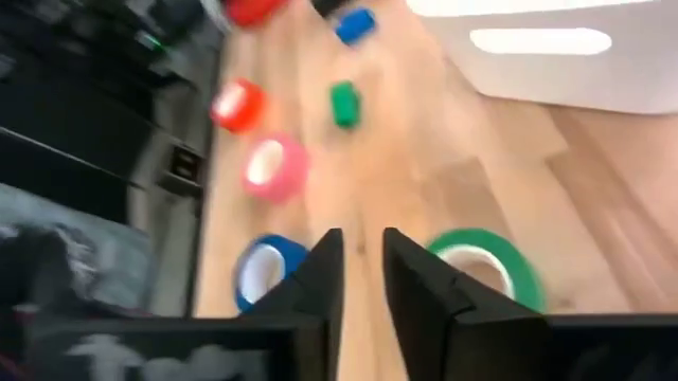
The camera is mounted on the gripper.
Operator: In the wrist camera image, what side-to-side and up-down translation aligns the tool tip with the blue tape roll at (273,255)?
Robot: left: 2.3 inches, down: 3.1 inches
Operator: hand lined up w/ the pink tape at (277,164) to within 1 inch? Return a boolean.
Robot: false
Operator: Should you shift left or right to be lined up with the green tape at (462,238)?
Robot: right
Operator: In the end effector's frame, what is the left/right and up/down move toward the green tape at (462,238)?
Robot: right: 2.1 inches, down: 1.1 inches
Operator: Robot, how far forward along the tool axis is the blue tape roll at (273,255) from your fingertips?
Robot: 5.0 inches
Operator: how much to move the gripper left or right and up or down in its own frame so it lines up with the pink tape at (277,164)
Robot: left: 2.5 inches, down: 1.1 inches
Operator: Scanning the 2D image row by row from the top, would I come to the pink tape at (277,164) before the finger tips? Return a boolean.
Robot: true
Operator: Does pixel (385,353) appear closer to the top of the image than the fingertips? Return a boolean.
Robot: false
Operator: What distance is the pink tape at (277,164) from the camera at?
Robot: 11.8 inches
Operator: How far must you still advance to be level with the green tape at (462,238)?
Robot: 2.3 inches
